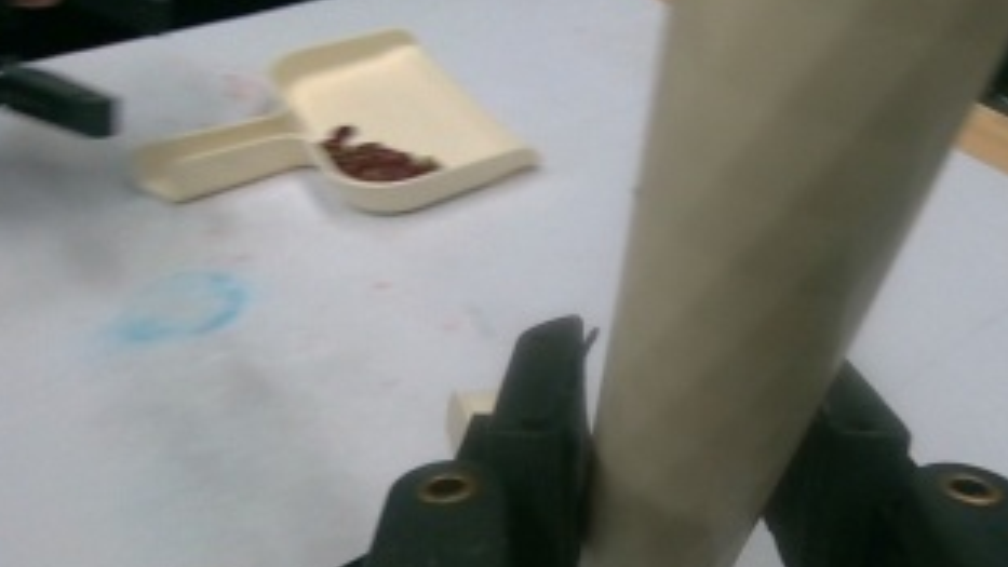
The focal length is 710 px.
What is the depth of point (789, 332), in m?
0.064
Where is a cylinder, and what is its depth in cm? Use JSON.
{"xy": [805, 183], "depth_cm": 5.4}
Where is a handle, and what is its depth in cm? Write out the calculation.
Position in the image: (189, 166)
Endpoints: (137, 182), (295, 136)
Apparent size = sqrt((295 - 137)**2 + (182 - 136)**2) = 165 px
Physical size ~ 8.8 cm
Depth = focal length * physical size / apparent size = 710 * 8.8 / 165 = 37.9 cm
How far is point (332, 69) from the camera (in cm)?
45.1
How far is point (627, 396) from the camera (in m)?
0.075
